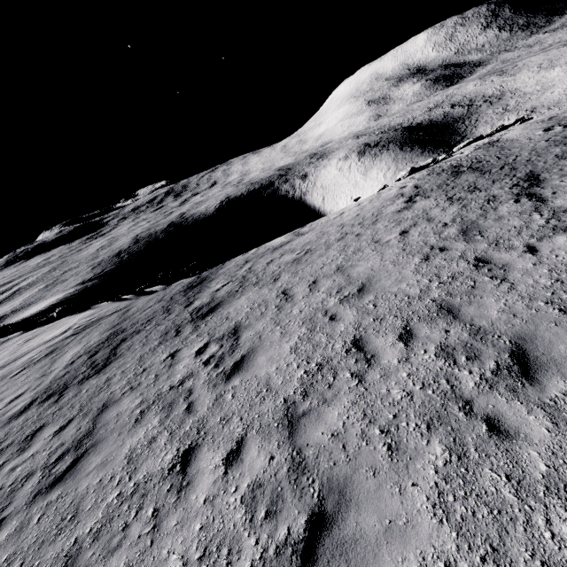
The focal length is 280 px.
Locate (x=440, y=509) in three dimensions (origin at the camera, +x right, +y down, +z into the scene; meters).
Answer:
(1.87, 2.70, 3.38)

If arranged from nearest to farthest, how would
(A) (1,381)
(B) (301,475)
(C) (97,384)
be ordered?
1. (B) (301,475)
2. (C) (97,384)
3. (A) (1,381)

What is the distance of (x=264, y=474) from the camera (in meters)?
4.54

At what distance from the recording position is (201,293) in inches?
512

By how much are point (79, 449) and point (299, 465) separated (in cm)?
564

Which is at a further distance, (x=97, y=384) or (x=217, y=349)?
(x=97, y=384)

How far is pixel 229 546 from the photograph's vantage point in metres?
3.85

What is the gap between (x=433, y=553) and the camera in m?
3.09

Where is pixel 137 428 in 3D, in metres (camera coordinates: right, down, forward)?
(-3.39, 3.37, 6.59)

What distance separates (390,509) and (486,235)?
7.91 meters

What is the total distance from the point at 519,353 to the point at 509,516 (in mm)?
2602

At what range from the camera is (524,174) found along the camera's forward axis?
37.0 ft

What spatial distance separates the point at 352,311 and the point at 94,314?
17223 mm

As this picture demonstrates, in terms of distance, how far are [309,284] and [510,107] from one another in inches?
3808

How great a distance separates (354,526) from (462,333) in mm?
3871

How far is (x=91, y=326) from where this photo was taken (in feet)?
51.1

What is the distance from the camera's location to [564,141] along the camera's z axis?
1291cm

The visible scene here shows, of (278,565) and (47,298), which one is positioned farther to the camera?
(47,298)

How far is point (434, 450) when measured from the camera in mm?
3949

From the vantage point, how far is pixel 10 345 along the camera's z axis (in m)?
17.6

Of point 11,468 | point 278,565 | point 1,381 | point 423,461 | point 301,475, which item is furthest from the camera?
point 1,381

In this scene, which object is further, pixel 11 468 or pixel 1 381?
pixel 1 381

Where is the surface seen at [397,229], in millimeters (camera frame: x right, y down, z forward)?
(4464, -2102, 11117)
